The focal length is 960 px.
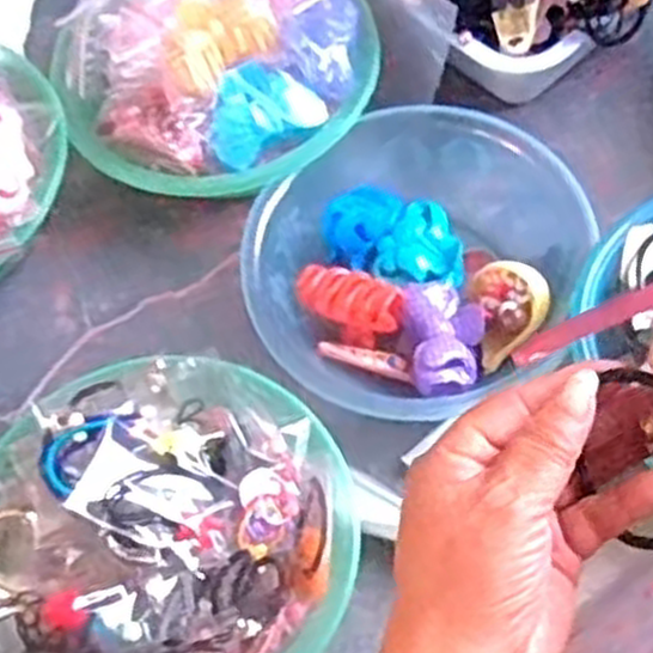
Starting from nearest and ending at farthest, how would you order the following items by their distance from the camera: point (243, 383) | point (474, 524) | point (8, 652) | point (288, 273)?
point (474, 524) → point (8, 652) → point (243, 383) → point (288, 273)

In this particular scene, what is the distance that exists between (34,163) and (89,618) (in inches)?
13.37

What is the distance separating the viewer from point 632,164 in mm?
768

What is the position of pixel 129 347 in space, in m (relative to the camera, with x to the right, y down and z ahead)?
(-0.141, 0.017, 0.728)

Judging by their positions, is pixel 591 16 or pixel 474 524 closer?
pixel 474 524

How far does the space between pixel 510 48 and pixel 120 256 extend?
0.333 metres

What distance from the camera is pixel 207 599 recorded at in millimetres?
558

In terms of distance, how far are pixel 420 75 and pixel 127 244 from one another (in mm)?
263

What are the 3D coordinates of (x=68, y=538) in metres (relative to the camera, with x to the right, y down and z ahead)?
(-0.151, 0.127, 0.581)

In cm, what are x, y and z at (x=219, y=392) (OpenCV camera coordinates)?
(-6.7, 4.3, 62.3)

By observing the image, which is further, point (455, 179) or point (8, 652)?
point (455, 179)

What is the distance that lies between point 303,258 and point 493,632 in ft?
1.516

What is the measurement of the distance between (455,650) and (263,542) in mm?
292

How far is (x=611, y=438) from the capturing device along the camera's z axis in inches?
13.51

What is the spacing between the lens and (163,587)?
56.0cm

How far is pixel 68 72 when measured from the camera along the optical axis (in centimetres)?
76.7

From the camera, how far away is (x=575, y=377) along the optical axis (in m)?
0.326

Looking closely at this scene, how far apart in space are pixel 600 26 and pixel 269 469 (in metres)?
0.412

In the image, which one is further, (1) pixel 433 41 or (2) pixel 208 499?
(1) pixel 433 41

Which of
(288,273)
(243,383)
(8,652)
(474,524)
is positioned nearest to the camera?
(474,524)

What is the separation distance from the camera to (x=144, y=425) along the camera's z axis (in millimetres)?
592

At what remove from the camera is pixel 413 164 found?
2.438 ft

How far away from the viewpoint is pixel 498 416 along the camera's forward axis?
332 millimetres
